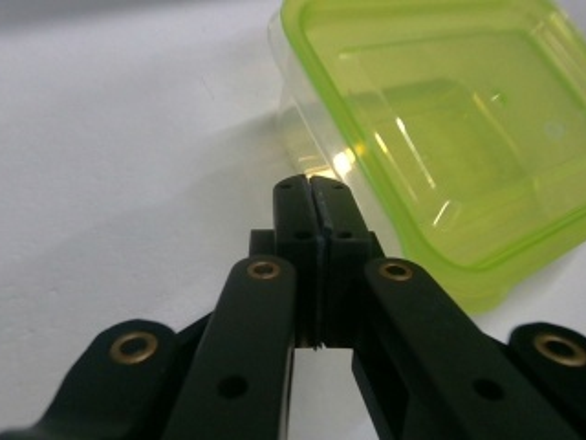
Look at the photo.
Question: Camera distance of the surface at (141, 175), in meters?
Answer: 0.137 meters.

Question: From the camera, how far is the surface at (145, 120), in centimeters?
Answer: 14.6 centimeters.

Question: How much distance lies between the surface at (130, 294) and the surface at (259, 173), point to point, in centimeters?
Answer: 6.5 centimeters.

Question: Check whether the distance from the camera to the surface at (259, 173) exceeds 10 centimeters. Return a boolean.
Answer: True

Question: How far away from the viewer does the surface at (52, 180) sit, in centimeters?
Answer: 12.4 centimeters.

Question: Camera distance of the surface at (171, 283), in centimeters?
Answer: 12.5 centimeters.

